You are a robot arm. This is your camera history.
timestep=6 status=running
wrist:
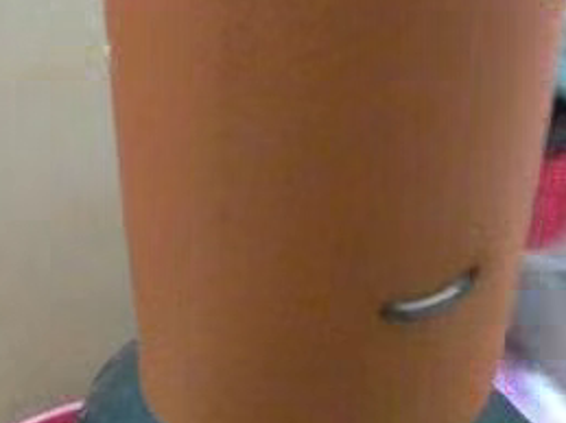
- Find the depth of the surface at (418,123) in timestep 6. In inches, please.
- I'd estimate 2.2 inches.
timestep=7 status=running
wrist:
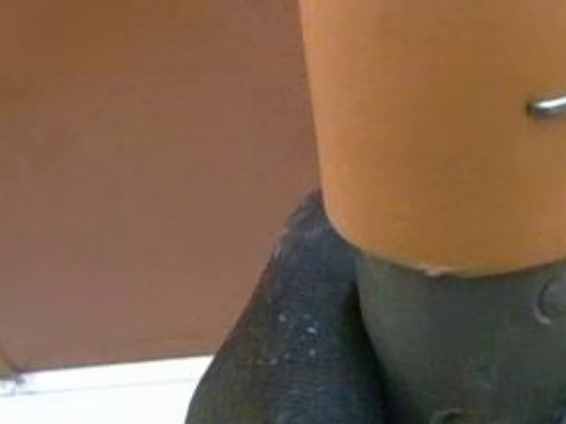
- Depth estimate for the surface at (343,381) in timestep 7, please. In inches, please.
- About 2.5 inches.
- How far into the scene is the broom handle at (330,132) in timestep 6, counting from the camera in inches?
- Close to 2.2 inches.
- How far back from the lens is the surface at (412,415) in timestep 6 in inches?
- The depth is 2.3 inches.
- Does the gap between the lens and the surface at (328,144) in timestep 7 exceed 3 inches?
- no
